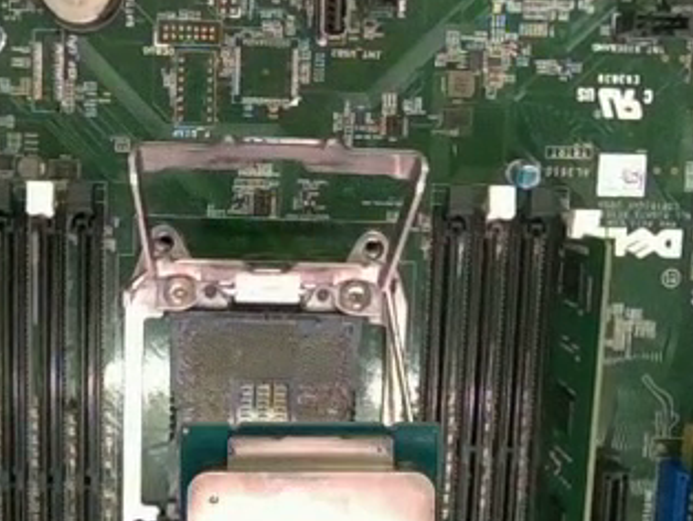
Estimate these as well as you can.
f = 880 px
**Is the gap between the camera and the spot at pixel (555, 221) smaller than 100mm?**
No

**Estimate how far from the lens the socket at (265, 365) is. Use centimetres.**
23.8cm

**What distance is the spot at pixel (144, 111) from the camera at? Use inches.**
9.0in

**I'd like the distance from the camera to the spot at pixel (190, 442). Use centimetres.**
14.6cm

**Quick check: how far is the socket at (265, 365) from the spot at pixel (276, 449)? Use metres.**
0.090m

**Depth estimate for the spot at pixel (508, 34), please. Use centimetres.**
23.5cm

